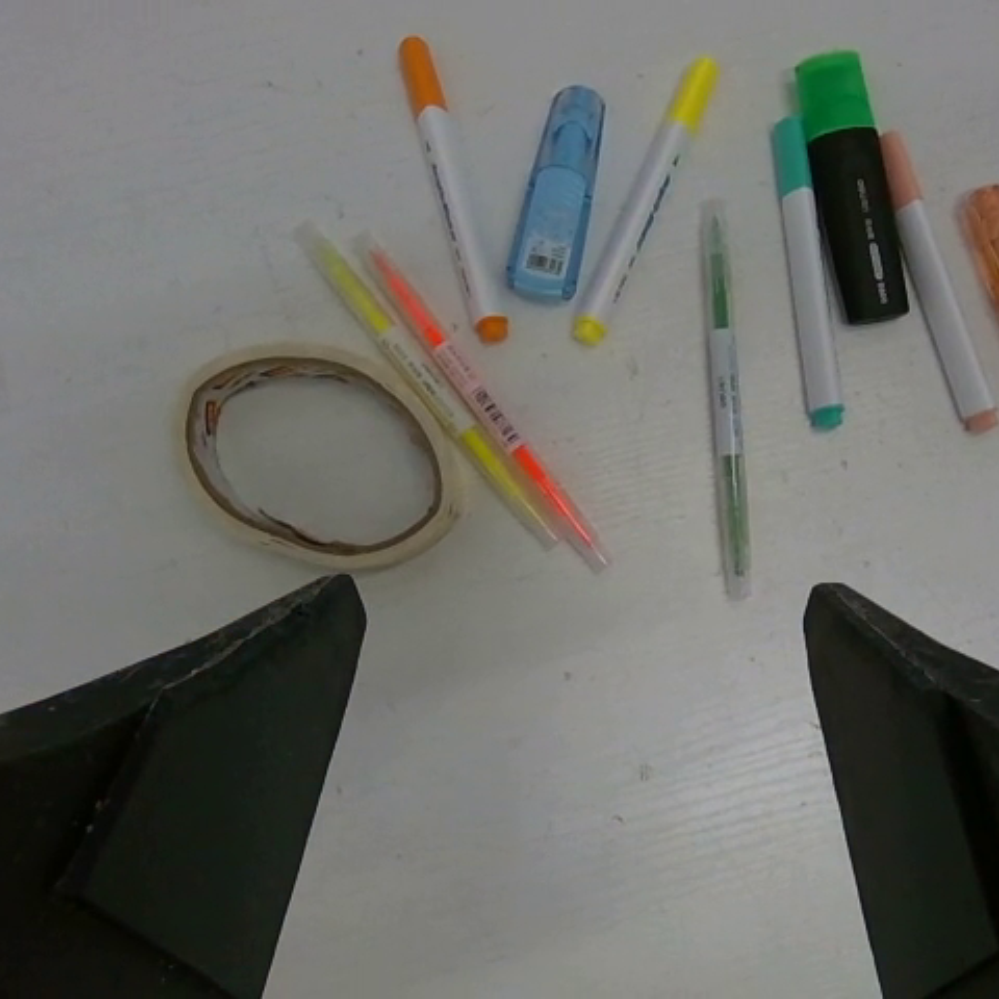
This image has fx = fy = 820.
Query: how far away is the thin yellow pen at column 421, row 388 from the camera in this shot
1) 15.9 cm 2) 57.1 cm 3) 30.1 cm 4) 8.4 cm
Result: 3) 30.1 cm
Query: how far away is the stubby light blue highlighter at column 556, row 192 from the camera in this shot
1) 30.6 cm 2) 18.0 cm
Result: 1) 30.6 cm
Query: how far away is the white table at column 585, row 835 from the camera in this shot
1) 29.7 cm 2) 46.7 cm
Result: 1) 29.7 cm
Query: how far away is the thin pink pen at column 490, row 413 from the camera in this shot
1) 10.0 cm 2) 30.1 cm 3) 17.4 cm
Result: 2) 30.1 cm
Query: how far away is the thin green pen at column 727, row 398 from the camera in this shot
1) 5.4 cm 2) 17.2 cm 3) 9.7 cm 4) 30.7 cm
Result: 4) 30.7 cm
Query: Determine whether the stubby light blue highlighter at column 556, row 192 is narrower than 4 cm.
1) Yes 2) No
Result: 1) Yes
